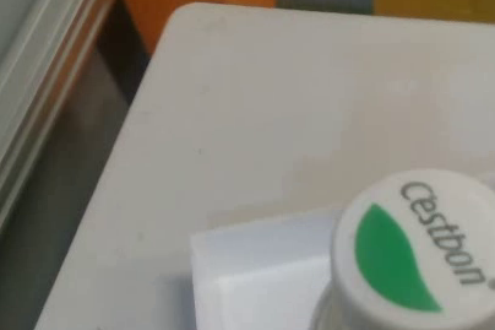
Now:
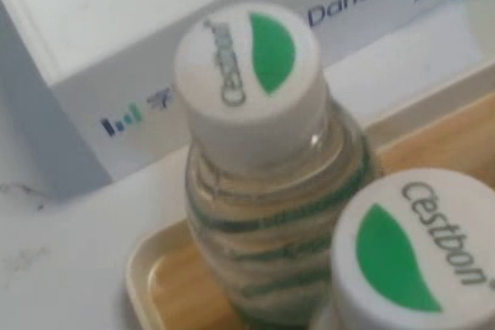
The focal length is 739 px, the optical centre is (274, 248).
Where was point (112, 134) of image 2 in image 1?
out of view
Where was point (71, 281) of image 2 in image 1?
out of view
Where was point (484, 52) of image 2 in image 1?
out of view
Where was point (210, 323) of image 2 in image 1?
out of view
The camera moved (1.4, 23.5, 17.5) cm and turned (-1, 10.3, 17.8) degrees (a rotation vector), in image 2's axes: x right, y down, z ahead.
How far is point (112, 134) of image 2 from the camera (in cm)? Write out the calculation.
Match in image 1: out of view, so can't triangulate
Depth by eye: about 35.6 cm
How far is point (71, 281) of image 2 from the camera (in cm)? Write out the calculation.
Match in image 1: out of view, so can't triangulate
Depth by eye: about 35.7 cm
